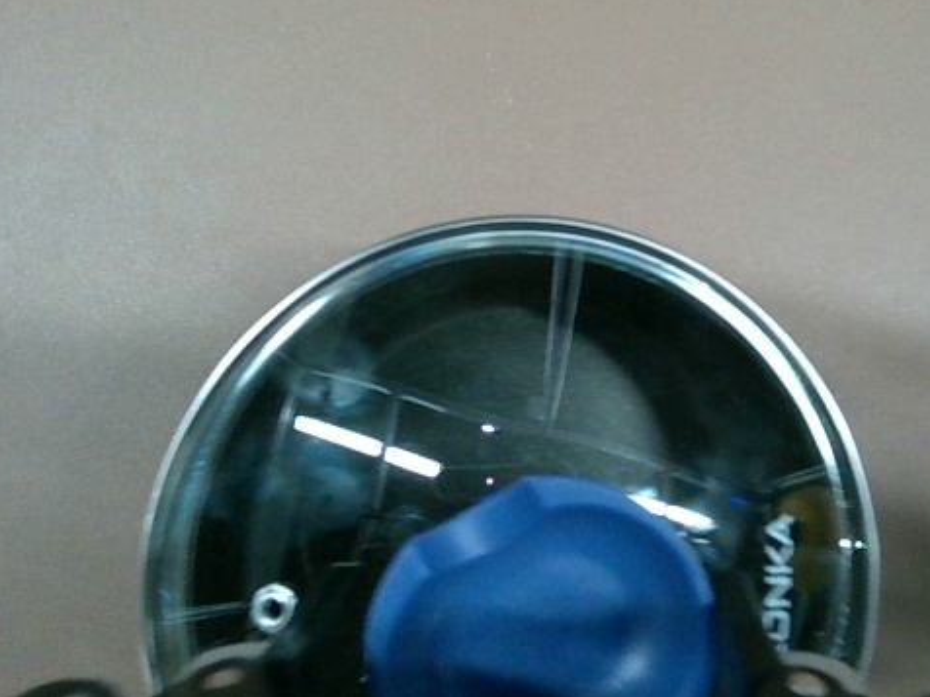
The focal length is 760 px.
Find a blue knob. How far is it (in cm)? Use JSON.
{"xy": [538, 637], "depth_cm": 12.9}
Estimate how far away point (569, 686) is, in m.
0.128
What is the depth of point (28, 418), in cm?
24.7
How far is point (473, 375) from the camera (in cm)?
22.9
